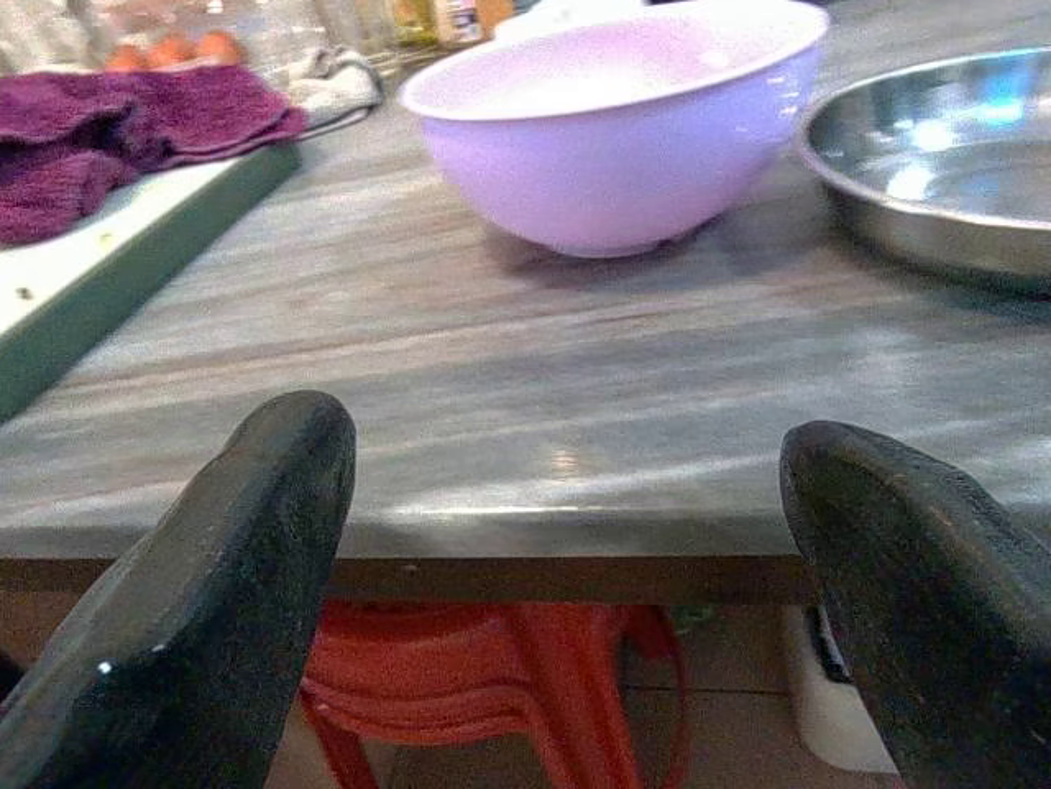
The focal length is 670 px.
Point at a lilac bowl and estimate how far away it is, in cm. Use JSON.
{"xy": [603, 138], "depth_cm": 18.4}
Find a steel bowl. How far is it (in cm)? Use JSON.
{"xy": [928, 155], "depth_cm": 23.7}
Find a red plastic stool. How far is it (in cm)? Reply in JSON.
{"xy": [406, 674], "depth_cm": 46.5}
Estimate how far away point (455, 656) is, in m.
0.453
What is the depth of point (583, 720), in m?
0.522
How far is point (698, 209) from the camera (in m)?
0.216
